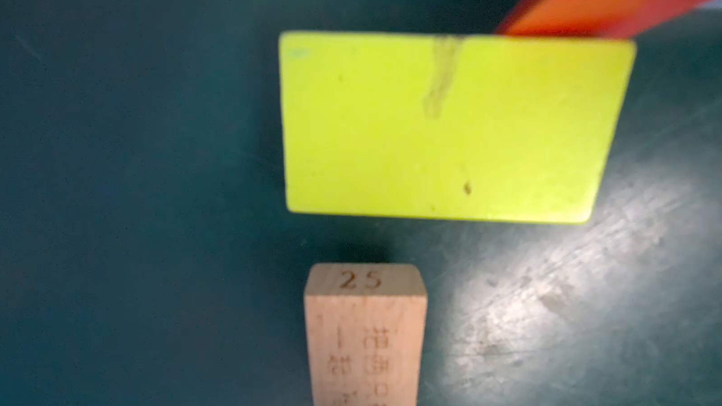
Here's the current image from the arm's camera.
- the lime green block end-to-end length (cm): 6
- range to the lime green block (cm): 5
